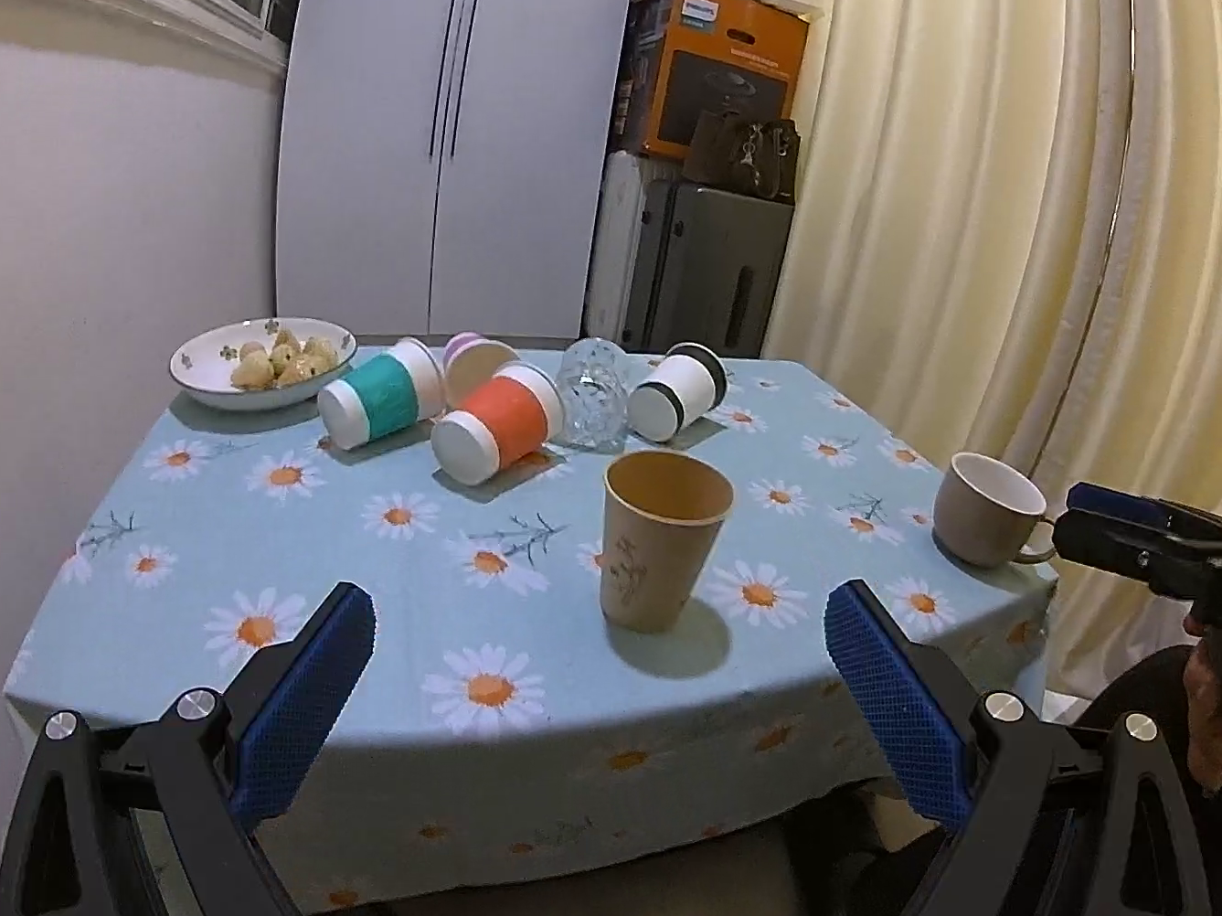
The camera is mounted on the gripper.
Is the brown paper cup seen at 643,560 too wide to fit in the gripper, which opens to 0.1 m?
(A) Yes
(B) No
(B) No
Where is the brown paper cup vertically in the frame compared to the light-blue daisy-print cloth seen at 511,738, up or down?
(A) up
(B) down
(A) up
